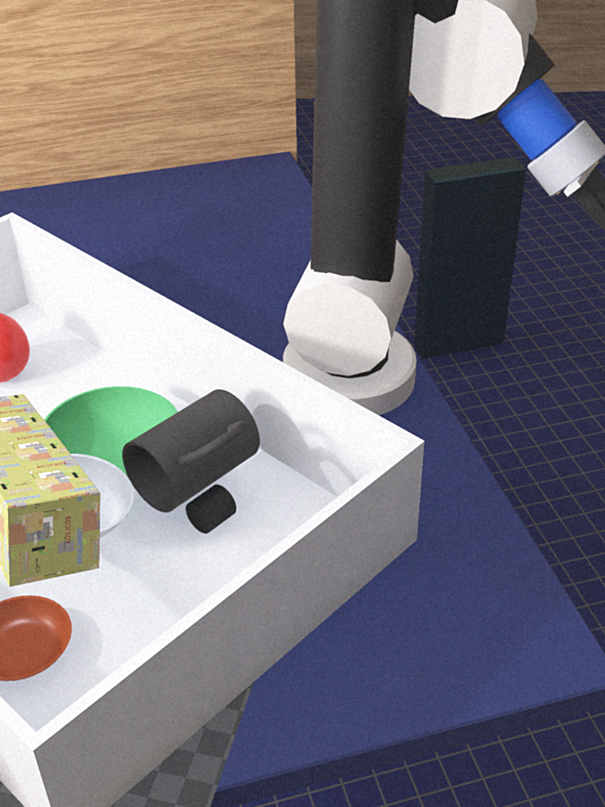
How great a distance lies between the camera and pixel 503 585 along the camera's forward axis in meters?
0.915

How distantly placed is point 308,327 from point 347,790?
0.795 metres

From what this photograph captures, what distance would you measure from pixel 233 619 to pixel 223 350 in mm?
323

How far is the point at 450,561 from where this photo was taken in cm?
93.7

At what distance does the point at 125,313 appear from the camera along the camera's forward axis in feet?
3.657

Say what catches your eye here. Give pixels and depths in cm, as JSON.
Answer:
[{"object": "cylinder", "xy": [210, 508], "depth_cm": 94.8}, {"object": "mug", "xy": [191, 450], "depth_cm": 92.3}]

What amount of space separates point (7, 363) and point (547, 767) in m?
0.988

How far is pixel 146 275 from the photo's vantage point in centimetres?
132.2

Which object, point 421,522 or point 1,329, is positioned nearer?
point 421,522

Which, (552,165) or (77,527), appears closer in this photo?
(77,527)

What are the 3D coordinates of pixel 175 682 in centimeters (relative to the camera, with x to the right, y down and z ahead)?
(-9.1, 20.0, 75.0)

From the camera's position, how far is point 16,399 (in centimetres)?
90.8

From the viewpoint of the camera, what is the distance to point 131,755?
748 millimetres

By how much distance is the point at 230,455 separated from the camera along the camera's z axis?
95.2 cm

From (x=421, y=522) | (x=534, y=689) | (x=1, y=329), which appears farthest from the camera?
(x=1, y=329)

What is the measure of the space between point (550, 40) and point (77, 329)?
8.641ft

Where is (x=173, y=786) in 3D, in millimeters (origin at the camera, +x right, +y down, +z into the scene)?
(-95, 282, 769)

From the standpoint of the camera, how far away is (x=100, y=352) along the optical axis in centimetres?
118.8
